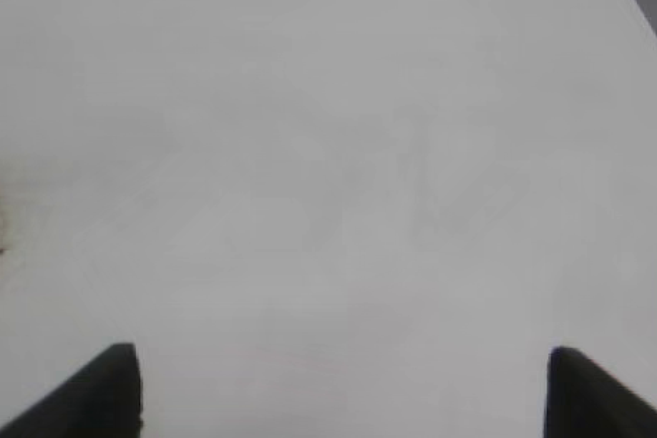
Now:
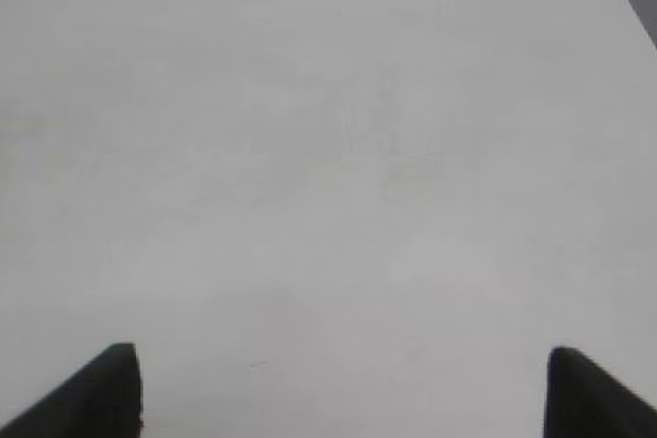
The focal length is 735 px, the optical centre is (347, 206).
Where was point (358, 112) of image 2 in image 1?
[388, 156]
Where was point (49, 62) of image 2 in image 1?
[86, 110]
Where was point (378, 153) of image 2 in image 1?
[409, 198]
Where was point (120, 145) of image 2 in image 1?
[155, 192]
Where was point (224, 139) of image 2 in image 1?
[255, 185]
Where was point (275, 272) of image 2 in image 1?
[307, 322]
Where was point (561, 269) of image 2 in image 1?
[597, 318]
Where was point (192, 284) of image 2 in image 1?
[225, 334]
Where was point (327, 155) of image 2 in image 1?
[357, 200]
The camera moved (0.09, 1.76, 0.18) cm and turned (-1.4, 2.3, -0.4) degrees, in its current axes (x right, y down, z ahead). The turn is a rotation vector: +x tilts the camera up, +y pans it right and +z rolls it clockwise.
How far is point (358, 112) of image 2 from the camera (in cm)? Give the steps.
In image 1: (388, 156)
Lens distortion: small
Without the rotation = (388, 156) rotated by (1.4, -2.3, 0.4) degrees = (359, 138)
Disparity in y = 138 − 112 = 26 px
Pixels from centre = 138 − 206 = -68 px
Depth = (focal length × move down − pixels from centre × move ahead) ÷ disparity = (735 × 1.76 − (-68) × 0.18) ÷ 26 = (1293.6 − (-12.24)) ÷ 26 = 1305.84 ÷ 26 = 50.2 cm
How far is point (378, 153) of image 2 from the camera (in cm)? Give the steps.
In image 1: (409, 198)
Lens distortion: small
Without the rotation = (409, 198) rotated by (1.4, -2.3, 0.4) degrees = (380, 180)
Disparity in y = 180 − 153 = 27 px
Pixels from centre = 180 − 206 = -26 px
Depth = (focal length × move down − pixels from centre × move ahead) ÷ disparity = (735 × 1.76 − (-26) × 0.18) ÷ 27 = (1293.6 − (-4.68)) ÷ 27 = 1298.28 ÷ 27 = 48.1 cm
